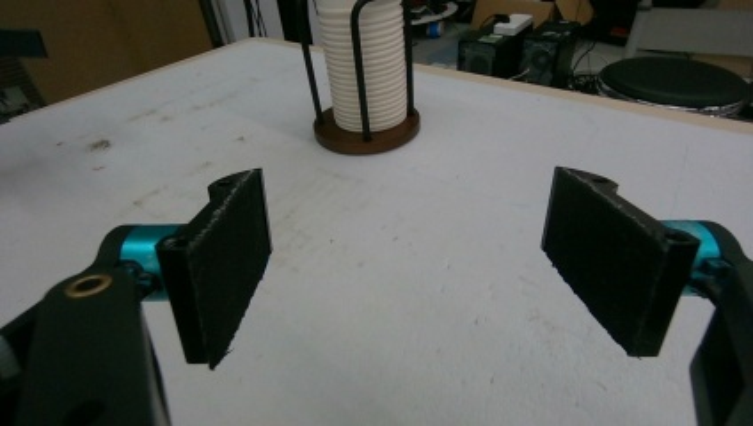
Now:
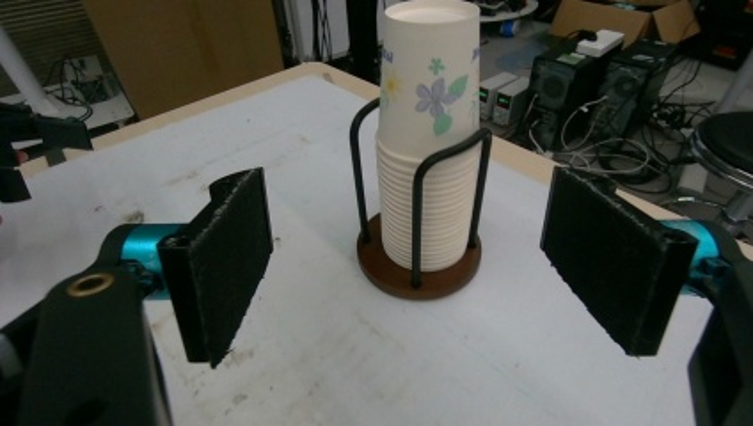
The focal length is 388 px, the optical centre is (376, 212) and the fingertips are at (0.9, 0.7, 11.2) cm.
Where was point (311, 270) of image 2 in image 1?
[275, 151]
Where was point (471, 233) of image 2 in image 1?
[408, 100]
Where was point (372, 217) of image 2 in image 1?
[325, 109]
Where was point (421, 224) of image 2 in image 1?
[364, 78]
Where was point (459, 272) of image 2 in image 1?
[403, 130]
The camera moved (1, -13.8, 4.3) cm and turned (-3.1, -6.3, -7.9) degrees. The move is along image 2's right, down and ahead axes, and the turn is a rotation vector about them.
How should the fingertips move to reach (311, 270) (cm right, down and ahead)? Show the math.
In image 1: (275, 151)
Lens distortion: small
With the camera's turn undone = (275, 151) rotated by (3.1, 6.3, 7.9) degrees = (329, 121)
Disparity in y = 121 - 270 = -149 px
Pixels from centre = 121 - 212 = -91 px
Depth = (focal length · move down - pixels from centre · move ahead) / disparity = (388 · (-13.8) - (-91) · 4.3) / (-149) = (-5354.4 - (-391.3)) / (-149) = -4963.1 / (-149) = 33.3 cm
Right of the camera = (x - centre x) · depth / focal length = (311 - 376) · 33.3 / 388 = -5.6 cm
Down from the camera = (y - centre y) · depth / focal length = (270 - 212) · 33.3 / 388 = 5.0 cm
Offset = (right, down, depth) - fingertips = (-5.6, 5.0, 33.3) - (0.9, 0.7, 11.2) = (-6.5, 4.3, 22.1) cm
If I closed now, would that point be between the fingertips? no
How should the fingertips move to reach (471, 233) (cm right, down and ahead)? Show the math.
In image 1: (408, 100)
Lens distortion: small
With the camera's turn undone = (408, 100) rotated by (3.1, 6.3, 7.9) degrees = (470, 83)
Disparity in y = 83 - 233 = -150 px
Pixels from centre = 83 - 212 = -129 px
Depth = (focal length · move down - pixels from centre · move ahead) / disparity = (388 · (-13.8) - (-129) · 4.3) / (-150) = (-5354.4 - (-554.7)) / (-150) = -4799.7 / (-150) = 32.0 cm
Right of the camera = (x - centre x) · depth / focal length = (471 - 376) · 32.0 / 388 = 7.8 cm
Down from the camera = (y - centre y) · depth / focal length = (233 - 212) · 32.0 / 388 = 1.7 cm
Offset = (right, down, depth) - fingertips = (7.8, 1.7, 32.0) - (0.9, 0.7, 11.2) = (6.9, 1.0, 20.8) cm
If I closed now, would that point be between the fingertips? no
